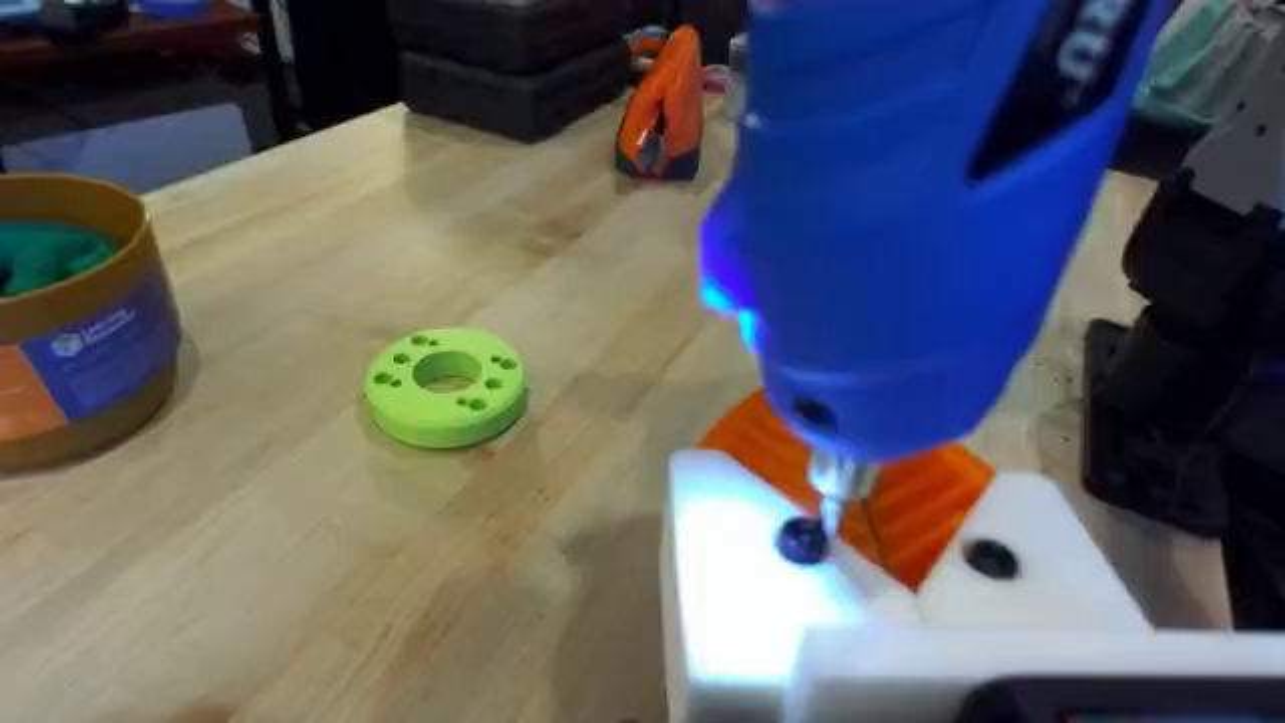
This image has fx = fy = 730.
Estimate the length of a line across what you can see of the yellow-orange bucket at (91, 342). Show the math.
True size ≈ 14.7 cm
Opposite edges: (91, 179), (91, 452)
Size in pixels = 452 − 179 = 273 px
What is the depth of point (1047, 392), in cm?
48.3
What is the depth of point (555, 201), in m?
0.643
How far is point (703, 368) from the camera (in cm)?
47.1
